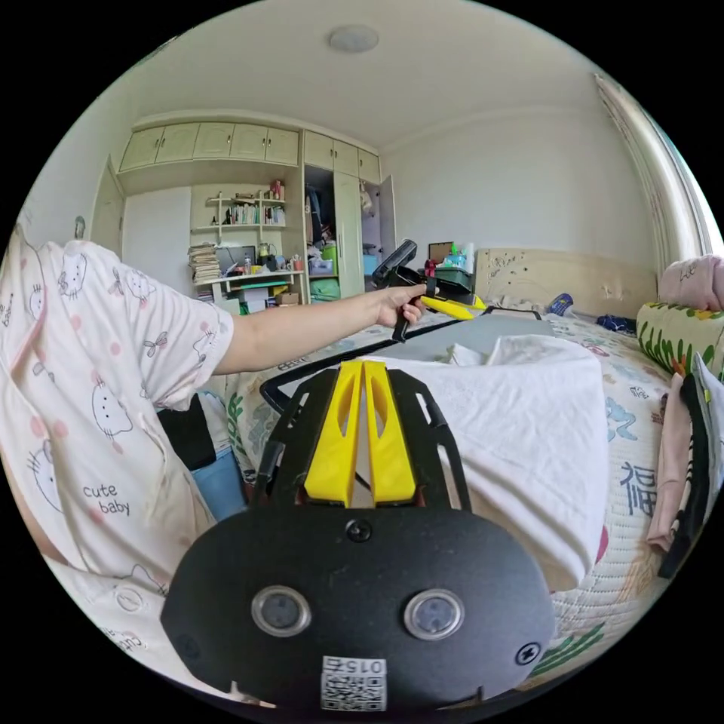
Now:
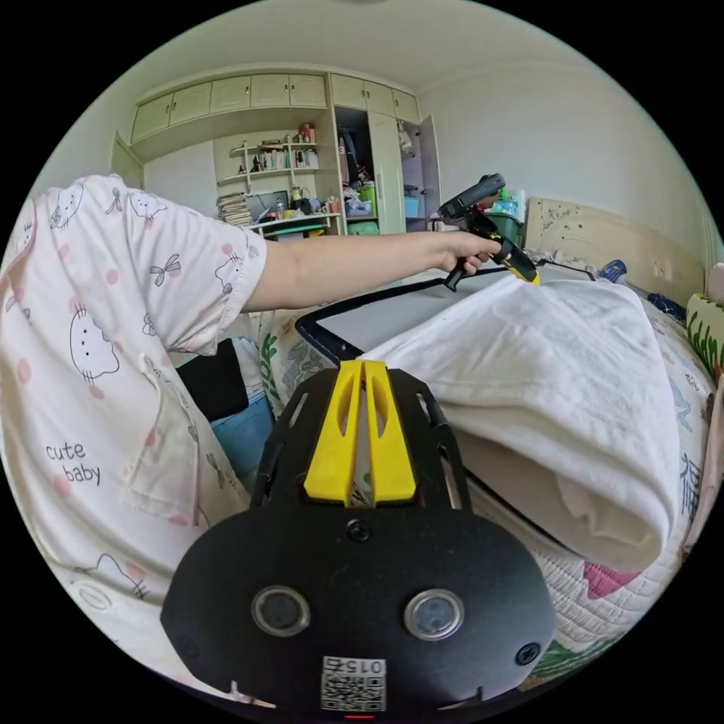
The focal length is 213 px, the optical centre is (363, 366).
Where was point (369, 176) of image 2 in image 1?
[332, 235]
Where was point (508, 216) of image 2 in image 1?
[458, 269]
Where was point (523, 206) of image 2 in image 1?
[472, 258]
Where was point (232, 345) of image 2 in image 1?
[199, 400]
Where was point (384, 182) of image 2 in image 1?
[344, 241]
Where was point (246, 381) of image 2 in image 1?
[213, 437]
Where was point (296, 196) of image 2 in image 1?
[263, 252]
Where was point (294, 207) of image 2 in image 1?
[260, 263]
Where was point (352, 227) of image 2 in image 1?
[314, 284]
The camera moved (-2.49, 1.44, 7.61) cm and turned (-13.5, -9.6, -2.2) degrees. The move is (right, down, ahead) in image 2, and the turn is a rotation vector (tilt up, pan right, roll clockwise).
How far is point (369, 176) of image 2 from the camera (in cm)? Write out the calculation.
Match in image 1: (332, 235)
Lens distortion: too large to triangulate
Depth by eye: about 181.0 cm
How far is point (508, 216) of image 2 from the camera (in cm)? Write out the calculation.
Match in image 1: (458, 269)
Lens distortion: too large to triangulate
Depth by eye: about 129.2 cm
